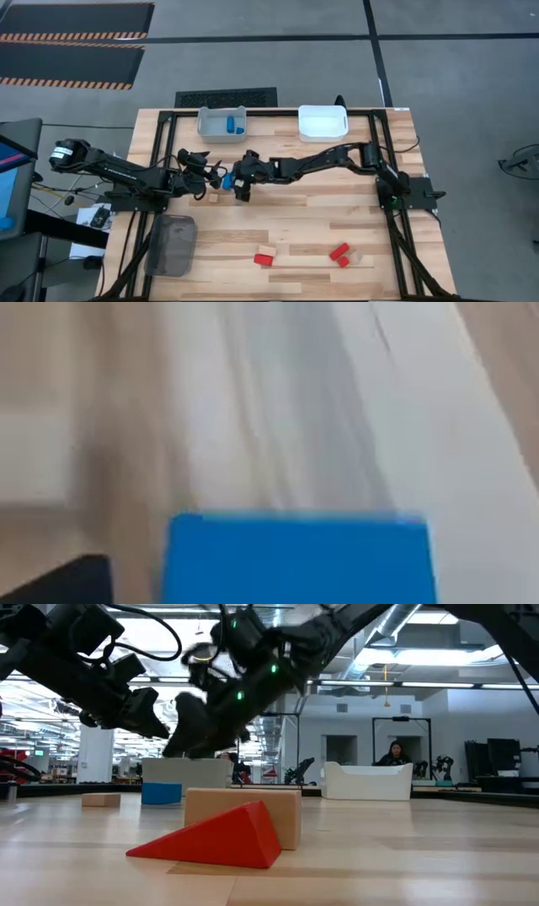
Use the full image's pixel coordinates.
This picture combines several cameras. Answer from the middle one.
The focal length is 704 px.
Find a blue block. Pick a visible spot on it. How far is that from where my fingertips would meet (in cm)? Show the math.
Where the fingertips would meet: at (348, 589), depth ≈ 10.9 cm
Blue block: at (298, 594), depth ≈ 14.9 cm
Forward = object depth - fingertip depth = 14.9 - 10.9 = 4.0 cm
Right of the fingertips ≈ -0.7 cm
Down from the fingertips ≈ 0.8 cm
Total distance = sqrt(forward^2 + right^2 + down^2) = sqrt(4.0^2 + (-0.7)^2 + 0.8^2) = 4.1 cm
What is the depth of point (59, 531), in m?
0.187
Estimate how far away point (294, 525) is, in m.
0.157
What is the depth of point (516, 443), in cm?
21.3
